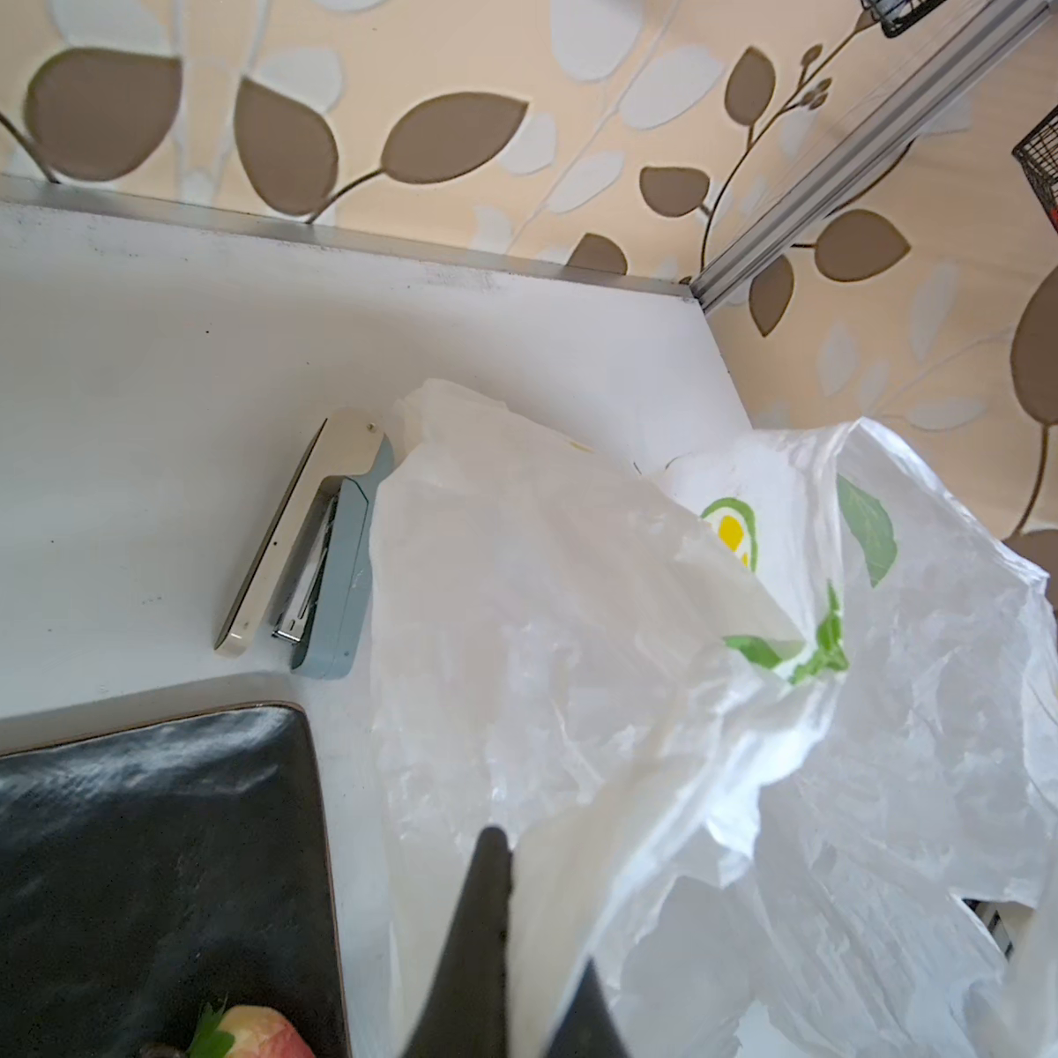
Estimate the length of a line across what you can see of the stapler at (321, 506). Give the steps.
Real size ≈ 13.2 cm
Opposite edges: (287, 640), (347, 409)
Size in the image = √((347 − 287)² + (640 − 409)²) = 239 px
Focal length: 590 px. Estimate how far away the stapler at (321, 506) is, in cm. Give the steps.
Distance from the camera = focal length × real size ÷ size in the image = 590 × 13.2 ÷ 239 = 32.6 cm
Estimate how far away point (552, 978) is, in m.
0.065
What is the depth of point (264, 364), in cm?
38.7
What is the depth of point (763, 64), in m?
0.491
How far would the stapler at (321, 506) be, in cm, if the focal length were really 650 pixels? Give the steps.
Distance from the camera = focal length × real size ÷ size in the image = 650 × 13.2 ÷ 239 = 35.9 cm
